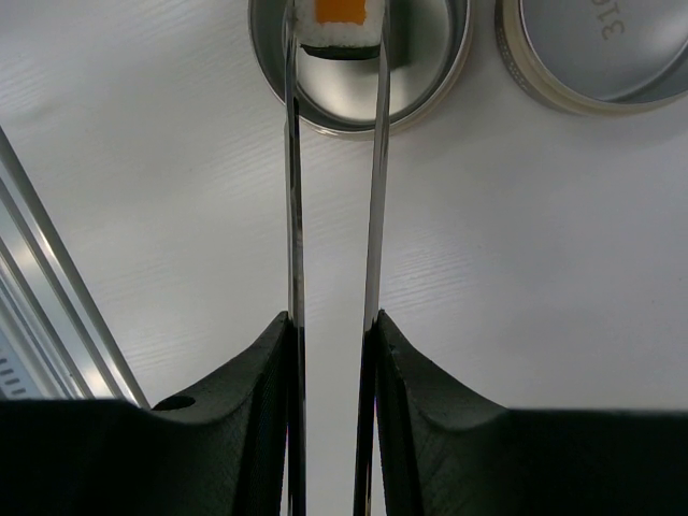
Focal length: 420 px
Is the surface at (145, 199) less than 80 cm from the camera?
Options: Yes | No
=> Yes
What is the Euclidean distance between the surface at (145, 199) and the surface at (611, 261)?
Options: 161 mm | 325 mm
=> 325 mm
